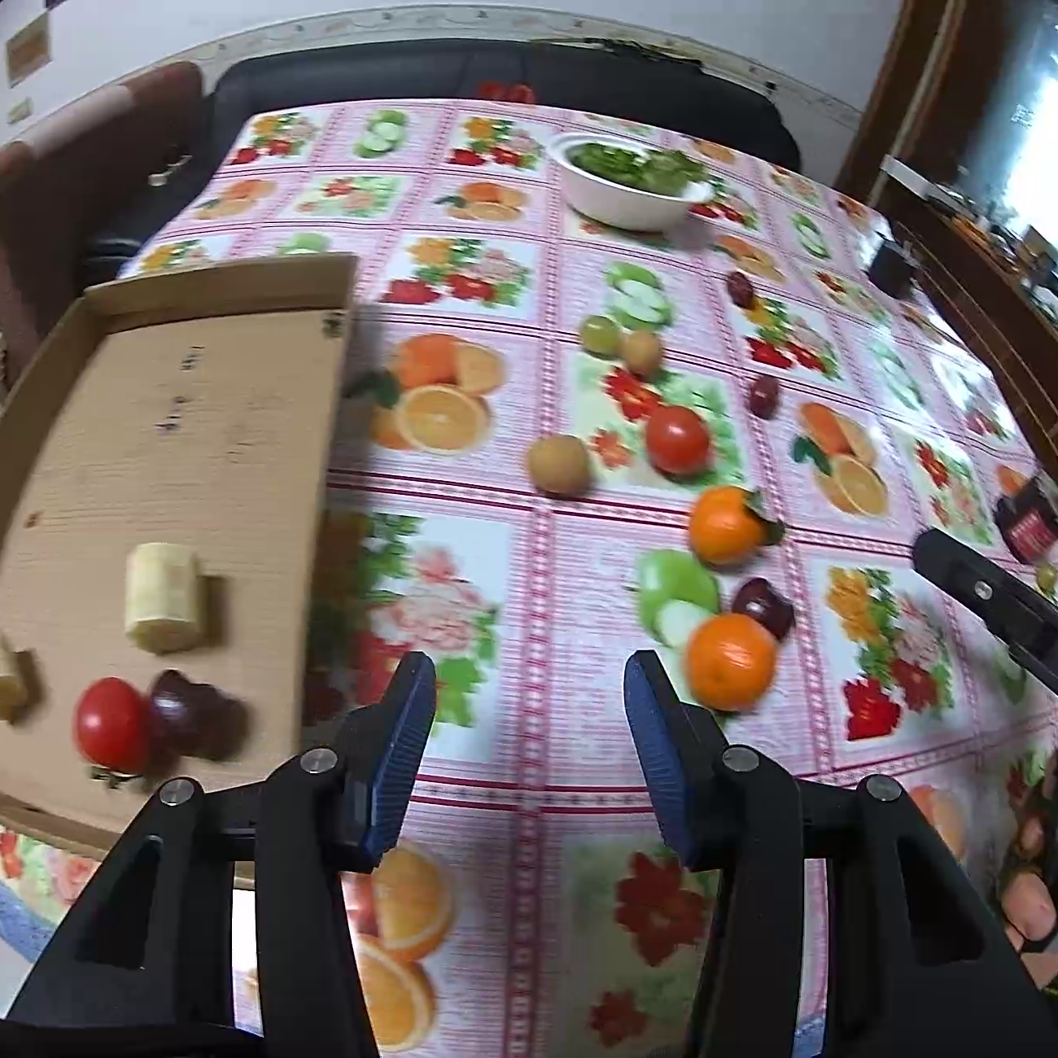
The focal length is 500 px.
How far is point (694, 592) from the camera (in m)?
0.205
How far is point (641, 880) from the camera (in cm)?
14.0
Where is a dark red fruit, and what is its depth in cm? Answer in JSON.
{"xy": [184, 709], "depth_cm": 12.6}
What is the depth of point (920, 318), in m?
0.415
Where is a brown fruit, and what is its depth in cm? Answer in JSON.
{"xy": [558, 465], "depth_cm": 20.8}
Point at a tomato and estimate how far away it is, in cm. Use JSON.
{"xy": [678, 440], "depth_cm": 21.9}
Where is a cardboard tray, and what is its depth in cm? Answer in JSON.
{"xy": [172, 424], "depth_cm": 20.4}
